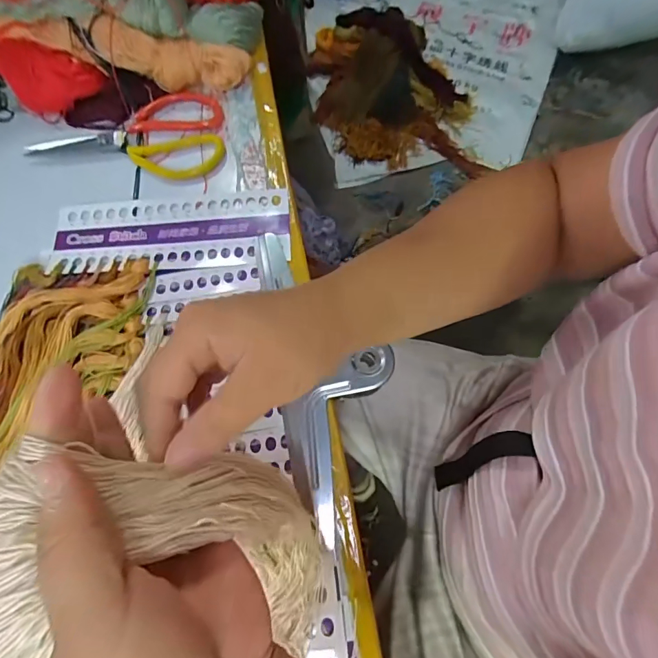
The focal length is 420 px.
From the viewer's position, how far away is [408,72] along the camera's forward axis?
1.15 metres

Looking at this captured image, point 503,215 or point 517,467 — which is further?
point 517,467

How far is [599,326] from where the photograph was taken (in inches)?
12.19

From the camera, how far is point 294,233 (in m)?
0.44

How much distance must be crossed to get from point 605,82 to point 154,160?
1.30m

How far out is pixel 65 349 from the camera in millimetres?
368

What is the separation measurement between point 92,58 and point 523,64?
4.103ft

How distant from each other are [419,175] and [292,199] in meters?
0.80

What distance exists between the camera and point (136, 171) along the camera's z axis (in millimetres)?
455

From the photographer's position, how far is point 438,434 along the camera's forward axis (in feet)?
1.57

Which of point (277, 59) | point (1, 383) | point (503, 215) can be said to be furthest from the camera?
point (277, 59)

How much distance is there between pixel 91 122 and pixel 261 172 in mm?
207

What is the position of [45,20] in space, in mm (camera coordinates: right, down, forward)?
(-294, -320, 436)

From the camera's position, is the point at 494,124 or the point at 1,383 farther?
the point at 494,124

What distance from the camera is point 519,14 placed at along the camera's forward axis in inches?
50.86

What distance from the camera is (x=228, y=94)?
1.594 feet

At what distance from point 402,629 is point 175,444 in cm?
37.5

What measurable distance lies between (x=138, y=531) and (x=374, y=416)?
0.36 meters

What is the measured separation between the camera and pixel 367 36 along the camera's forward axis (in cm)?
113.3

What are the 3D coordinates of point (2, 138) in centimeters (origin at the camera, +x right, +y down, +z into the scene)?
(-37.2, -21.7, 47.8)

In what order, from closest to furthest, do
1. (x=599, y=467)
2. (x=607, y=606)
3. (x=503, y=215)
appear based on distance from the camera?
(x=607, y=606) → (x=599, y=467) → (x=503, y=215)

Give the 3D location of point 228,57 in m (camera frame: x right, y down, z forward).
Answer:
(-0.112, -0.302, 0.468)

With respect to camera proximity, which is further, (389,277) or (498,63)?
(498,63)
